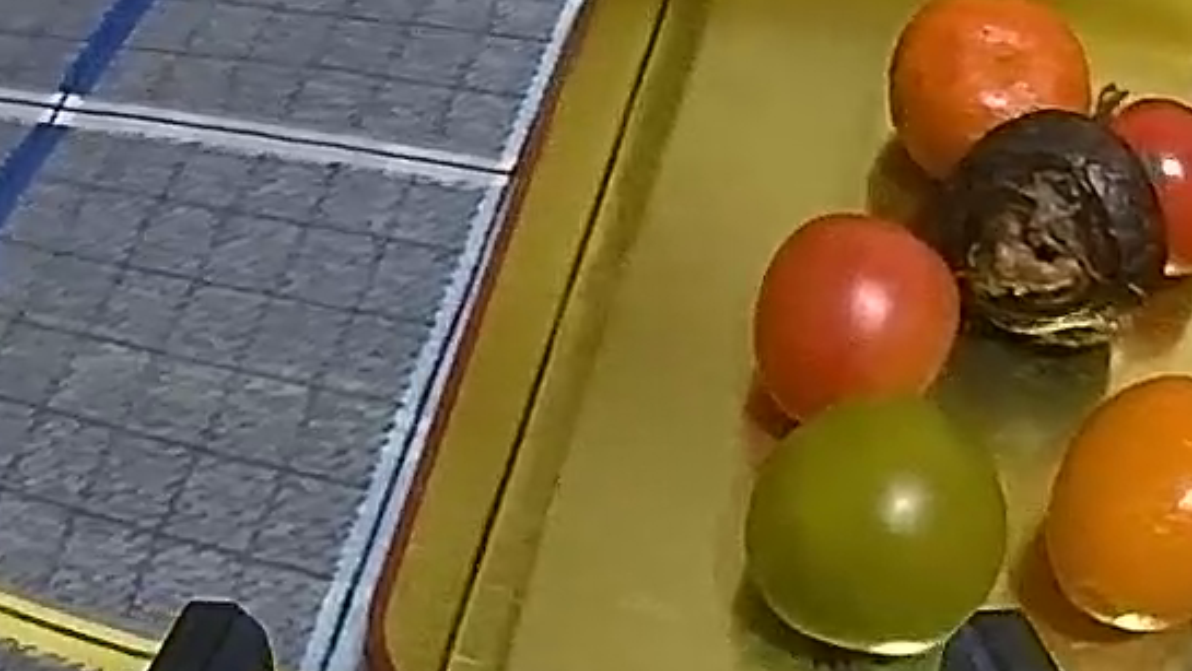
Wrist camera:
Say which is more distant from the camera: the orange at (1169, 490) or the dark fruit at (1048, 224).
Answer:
The dark fruit.
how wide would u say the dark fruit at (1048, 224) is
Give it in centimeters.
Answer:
3.7 cm.
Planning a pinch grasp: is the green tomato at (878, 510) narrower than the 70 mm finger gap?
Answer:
Yes.
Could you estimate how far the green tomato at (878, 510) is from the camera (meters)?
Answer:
0.173 m.
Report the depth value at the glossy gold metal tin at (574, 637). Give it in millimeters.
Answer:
198 mm.
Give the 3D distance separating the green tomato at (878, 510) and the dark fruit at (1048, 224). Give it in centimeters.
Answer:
5.9 cm.
